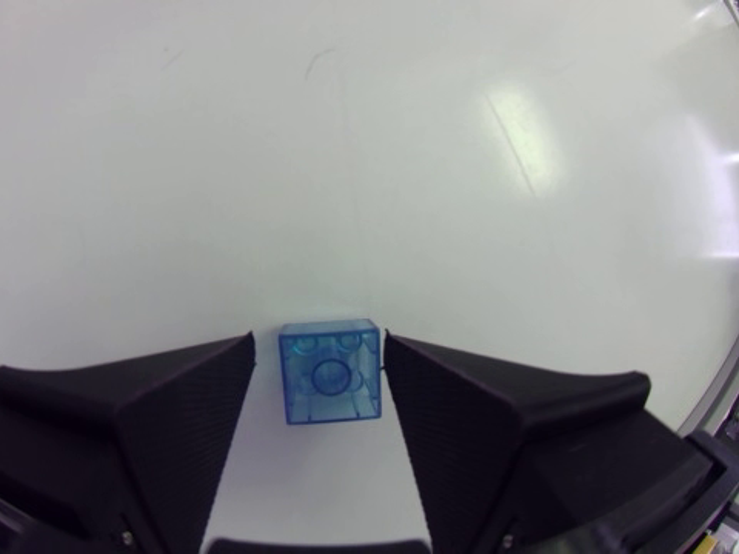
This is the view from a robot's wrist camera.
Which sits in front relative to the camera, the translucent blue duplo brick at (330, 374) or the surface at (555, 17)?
the translucent blue duplo brick at (330, 374)

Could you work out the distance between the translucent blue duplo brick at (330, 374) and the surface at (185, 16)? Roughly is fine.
around 16 cm

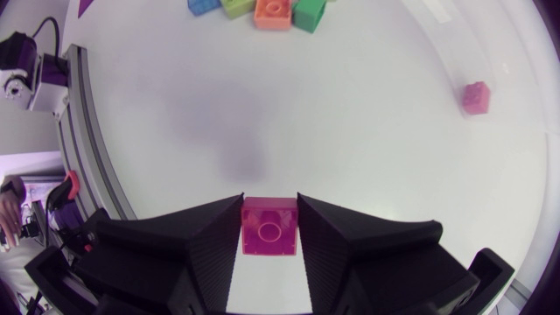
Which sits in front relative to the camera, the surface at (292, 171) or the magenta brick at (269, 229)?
the magenta brick at (269, 229)

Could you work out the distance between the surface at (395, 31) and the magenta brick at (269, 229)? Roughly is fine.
around 22 cm

